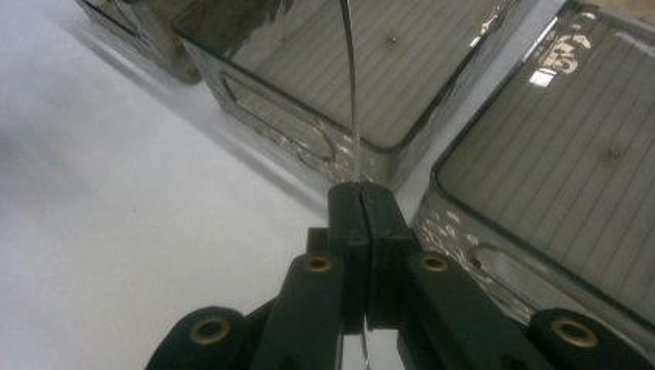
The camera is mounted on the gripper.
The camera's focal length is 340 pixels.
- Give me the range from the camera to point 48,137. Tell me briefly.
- Looks like 25.9 centimeters.
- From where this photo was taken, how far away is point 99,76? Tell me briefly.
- I'd say 28.2 centimeters.
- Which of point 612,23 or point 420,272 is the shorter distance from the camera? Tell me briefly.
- Point 420,272, by the look of it.
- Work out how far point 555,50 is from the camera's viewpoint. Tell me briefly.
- It's 25.6 centimeters away.
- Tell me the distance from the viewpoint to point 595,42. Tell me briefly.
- I'd say 25.7 centimeters.
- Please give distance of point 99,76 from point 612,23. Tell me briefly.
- 42.0 centimeters
